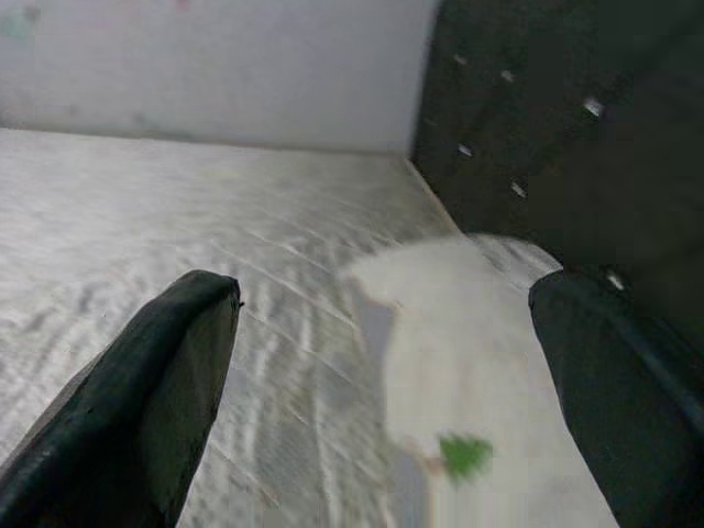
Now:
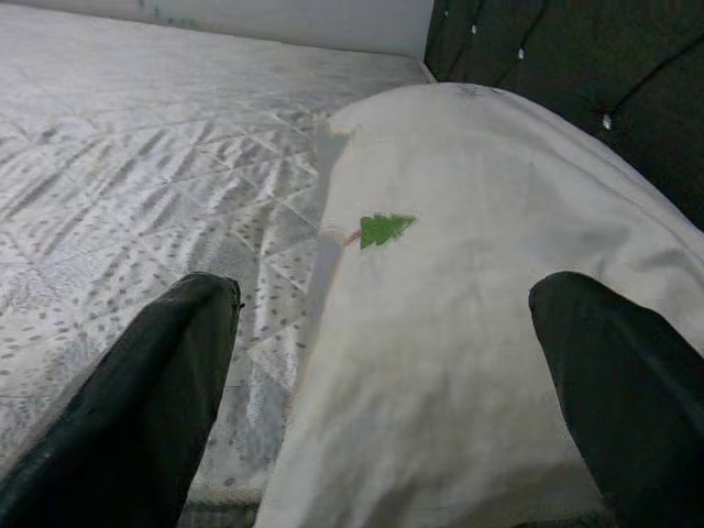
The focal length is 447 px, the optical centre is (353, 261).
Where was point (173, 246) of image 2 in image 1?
[237, 437]
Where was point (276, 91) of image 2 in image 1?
[285, 215]
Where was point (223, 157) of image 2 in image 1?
[256, 309]
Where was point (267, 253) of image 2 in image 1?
[323, 428]
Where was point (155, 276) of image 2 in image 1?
[230, 479]
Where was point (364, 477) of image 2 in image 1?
out of view
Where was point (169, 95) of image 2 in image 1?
[186, 231]
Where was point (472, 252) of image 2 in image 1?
[558, 495]
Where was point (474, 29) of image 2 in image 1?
[466, 150]
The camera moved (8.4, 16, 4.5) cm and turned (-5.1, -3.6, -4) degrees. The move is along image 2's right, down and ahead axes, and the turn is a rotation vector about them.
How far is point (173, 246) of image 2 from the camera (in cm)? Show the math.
Match in image 1: (237, 437)
Lens distortion: small
Corrected for the turn = (237, 437) rotated by (5.1, 3.6, 4) degrees = (259, 383)
Shift in y = 383 - 246 = 137 px
Pixels from centre = 383 - 261 = 122 px
Depth = (focal length * move down - pixels from centre * move ahead) / shift = (447 * 16 - 122 * 4.5) / 137 = (7152 - 549) / 137 = 6603 / 137 = 48.2 cm
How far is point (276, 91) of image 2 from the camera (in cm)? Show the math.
Match in image 1: (285, 215)
Lens distortion: small
Corrected for the turn = (285, 215) rotated by (5.1, 3.6, 4) degrees = (318, 171)
Shift in y = 171 - 91 = 80 px
Pixels from centre = 171 - 261 = -90 px
Depth = (focal length * move down - pixels from centre * move ahead) / shift = (447 * 16 - (-90) * 4.5) / 80 = (7152 - (-405)) / 80 = 7557 / 80 = 94.5 cm
